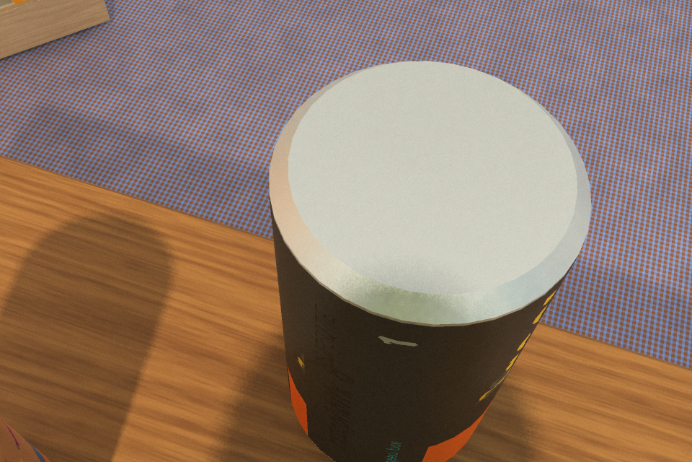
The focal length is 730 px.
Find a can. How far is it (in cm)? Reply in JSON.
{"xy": [417, 252], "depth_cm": 13.6}
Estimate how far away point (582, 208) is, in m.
0.144
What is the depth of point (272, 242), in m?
0.278
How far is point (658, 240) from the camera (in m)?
1.305
